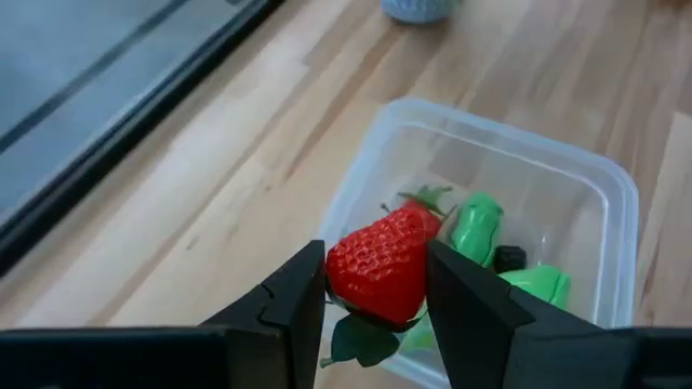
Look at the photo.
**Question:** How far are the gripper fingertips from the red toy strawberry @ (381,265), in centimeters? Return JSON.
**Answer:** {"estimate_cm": 1.3}

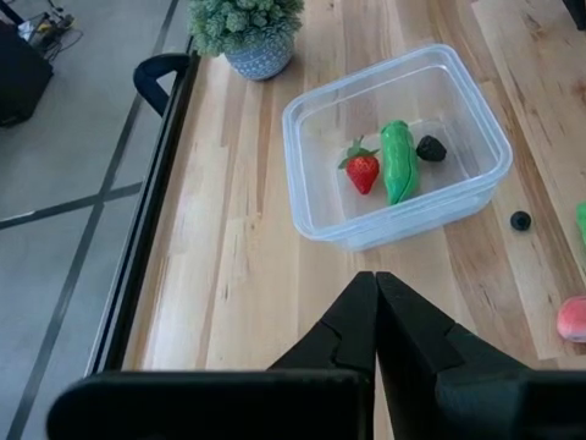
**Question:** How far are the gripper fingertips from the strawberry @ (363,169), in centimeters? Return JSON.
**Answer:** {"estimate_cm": 26.4}

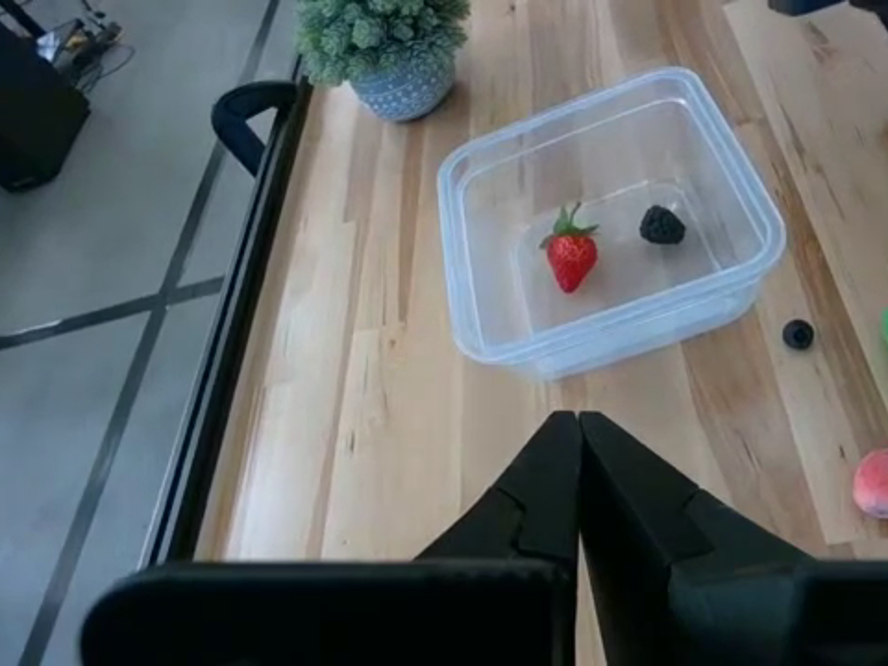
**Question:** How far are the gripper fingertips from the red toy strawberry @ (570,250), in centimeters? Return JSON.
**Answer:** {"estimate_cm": 25.8}

